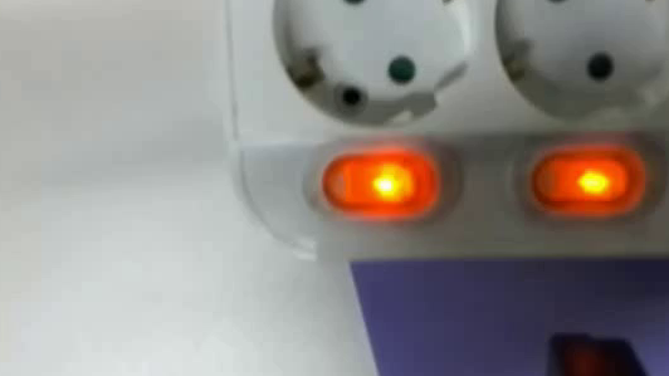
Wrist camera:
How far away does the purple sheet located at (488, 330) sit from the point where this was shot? About 22.4 cm
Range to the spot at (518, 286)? About 22.1 cm
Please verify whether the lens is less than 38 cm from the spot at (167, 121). Yes
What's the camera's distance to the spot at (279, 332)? About 23.0 cm
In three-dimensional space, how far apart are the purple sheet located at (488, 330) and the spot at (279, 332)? About 5.2 cm
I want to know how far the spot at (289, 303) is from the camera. About 22.9 cm
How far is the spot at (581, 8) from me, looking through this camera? About 19.5 cm
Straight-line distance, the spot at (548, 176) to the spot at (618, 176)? About 1.4 cm
